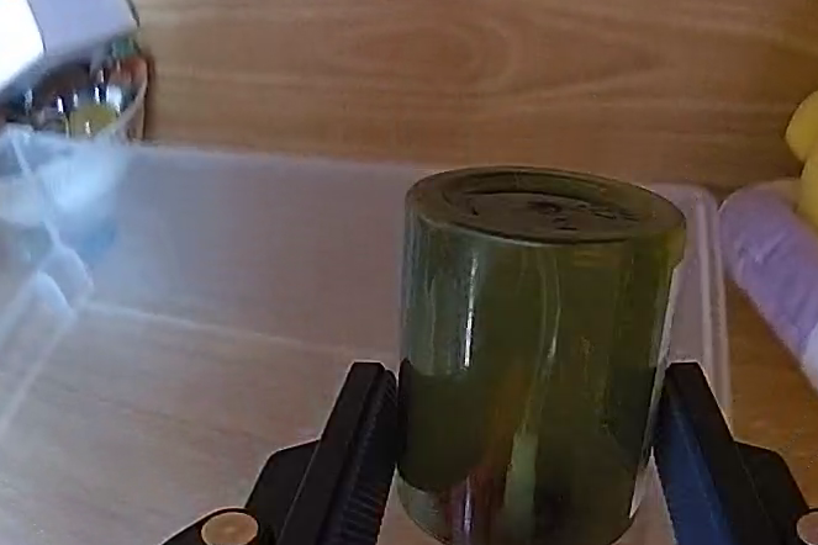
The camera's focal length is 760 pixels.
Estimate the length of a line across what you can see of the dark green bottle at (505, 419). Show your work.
Physical size ≈ 3.5 cm
Edge pixels: (403, 414), (651, 428)
Size in pixels = √((651 - 403)² + (428 - 414)²) = 248 px
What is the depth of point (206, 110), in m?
0.352
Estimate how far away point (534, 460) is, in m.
0.097
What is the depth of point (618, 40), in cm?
30.3
